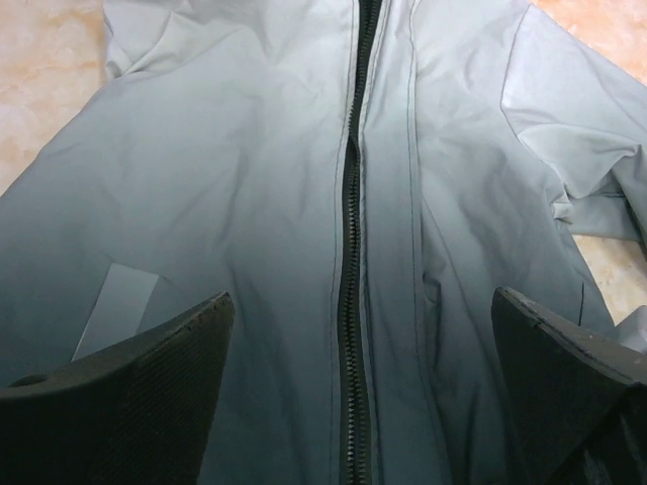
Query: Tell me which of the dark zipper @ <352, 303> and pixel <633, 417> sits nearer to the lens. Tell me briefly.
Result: The nearer one is pixel <633, 417>.
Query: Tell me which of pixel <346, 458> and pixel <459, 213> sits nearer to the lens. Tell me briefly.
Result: The nearer one is pixel <346, 458>.
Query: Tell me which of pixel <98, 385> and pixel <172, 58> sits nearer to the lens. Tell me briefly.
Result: The nearer one is pixel <98, 385>.
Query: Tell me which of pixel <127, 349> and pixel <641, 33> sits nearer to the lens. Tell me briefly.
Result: The nearer one is pixel <127, 349>.
